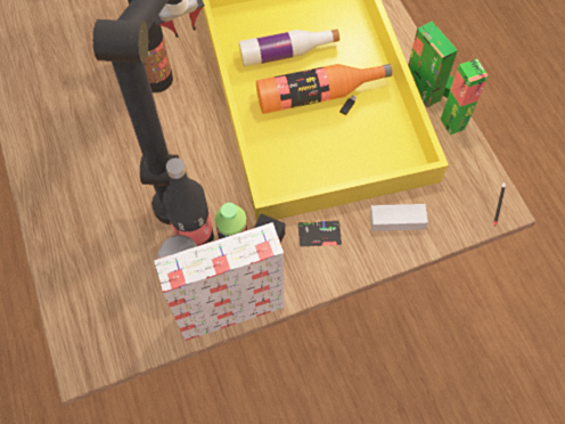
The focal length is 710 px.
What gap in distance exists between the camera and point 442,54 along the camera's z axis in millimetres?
1423

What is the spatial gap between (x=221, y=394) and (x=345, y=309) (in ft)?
1.58

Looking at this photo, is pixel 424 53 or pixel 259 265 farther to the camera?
pixel 424 53

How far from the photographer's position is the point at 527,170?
8.425 feet

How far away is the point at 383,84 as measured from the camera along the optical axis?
5.274 feet

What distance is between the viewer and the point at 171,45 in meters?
1.66

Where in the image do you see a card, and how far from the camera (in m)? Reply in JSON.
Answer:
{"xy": [319, 234], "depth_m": 1.452}

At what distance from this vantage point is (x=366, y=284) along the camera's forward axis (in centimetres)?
140.6

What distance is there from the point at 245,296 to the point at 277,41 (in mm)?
632

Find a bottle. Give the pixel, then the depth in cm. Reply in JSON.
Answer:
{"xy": [284, 46], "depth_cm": 158.9}

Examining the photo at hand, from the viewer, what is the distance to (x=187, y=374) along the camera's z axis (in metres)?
2.26

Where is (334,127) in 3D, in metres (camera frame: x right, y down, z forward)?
(0.114, -0.187, 1.559)

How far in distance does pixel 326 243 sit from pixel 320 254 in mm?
27

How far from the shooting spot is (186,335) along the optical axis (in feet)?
4.37

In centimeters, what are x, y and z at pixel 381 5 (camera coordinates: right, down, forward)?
(22.7, -47.6, 161.6)

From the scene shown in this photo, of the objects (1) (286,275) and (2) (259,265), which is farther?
(1) (286,275)

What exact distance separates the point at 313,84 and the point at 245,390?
3.641 ft

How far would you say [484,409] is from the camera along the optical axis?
87.02 inches
